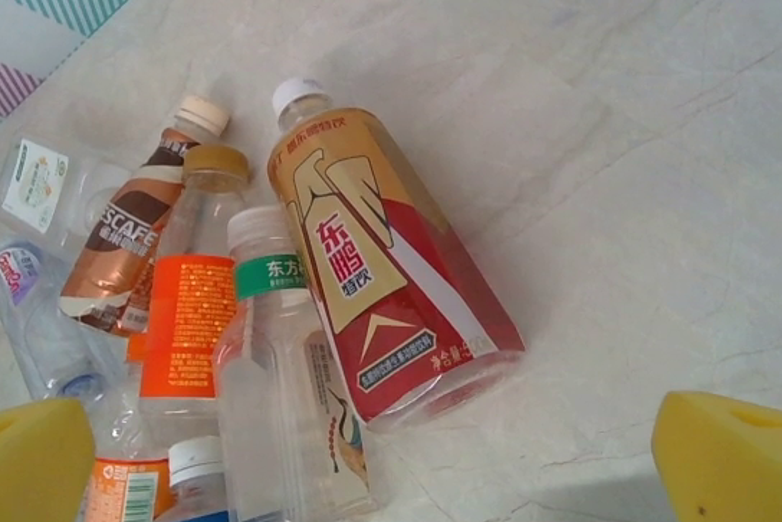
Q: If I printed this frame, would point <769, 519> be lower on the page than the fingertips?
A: yes
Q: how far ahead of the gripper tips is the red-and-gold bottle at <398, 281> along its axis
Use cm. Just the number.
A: 11.6
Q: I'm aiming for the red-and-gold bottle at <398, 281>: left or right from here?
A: right
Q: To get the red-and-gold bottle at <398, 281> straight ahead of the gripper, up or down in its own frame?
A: down
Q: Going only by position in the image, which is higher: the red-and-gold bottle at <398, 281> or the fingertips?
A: the red-and-gold bottle at <398, 281>
